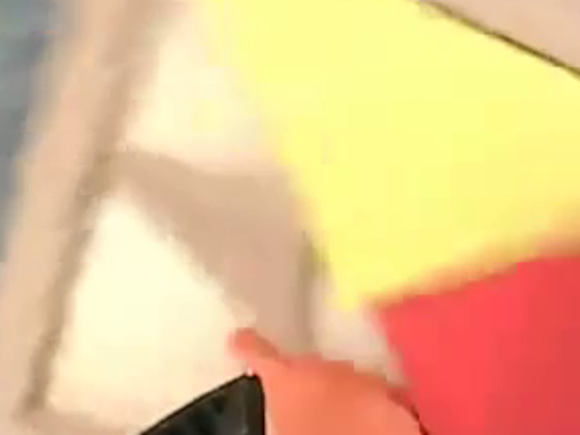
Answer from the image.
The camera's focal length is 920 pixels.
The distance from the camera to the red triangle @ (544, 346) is 15 centimeters.
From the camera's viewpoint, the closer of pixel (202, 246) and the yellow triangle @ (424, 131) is the yellow triangle @ (424, 131).
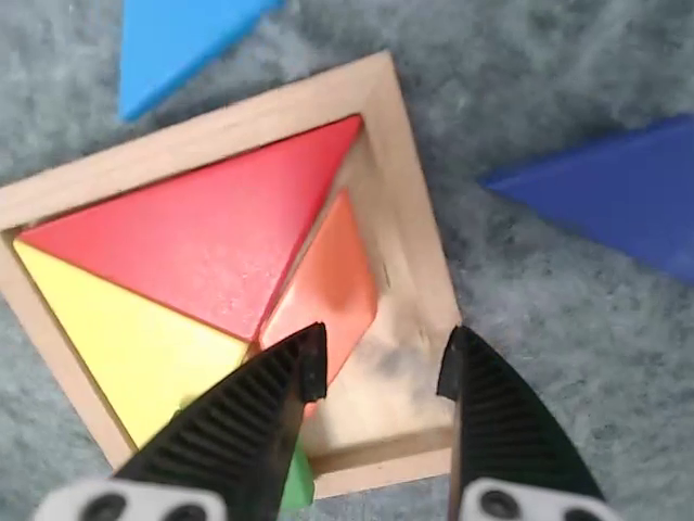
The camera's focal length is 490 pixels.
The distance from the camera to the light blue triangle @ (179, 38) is 11 centimeters.
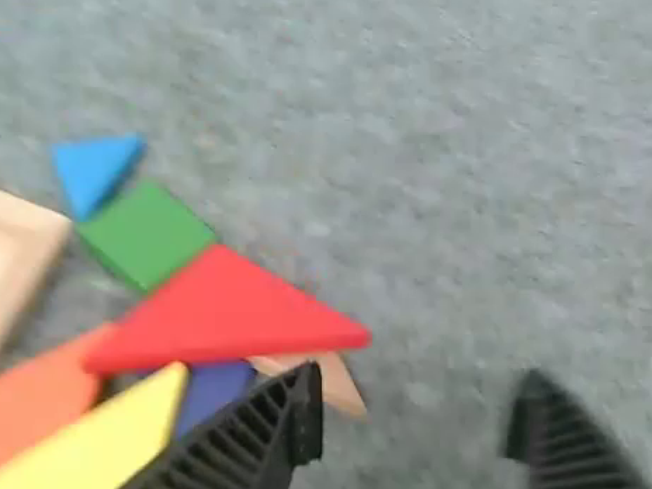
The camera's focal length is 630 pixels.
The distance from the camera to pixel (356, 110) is 29 centimeters.
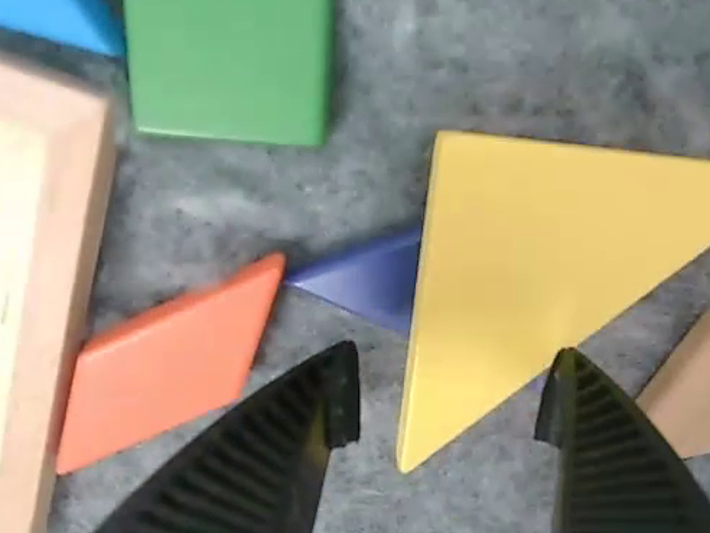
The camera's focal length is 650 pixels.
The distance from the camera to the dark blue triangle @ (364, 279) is 14 centimeters.
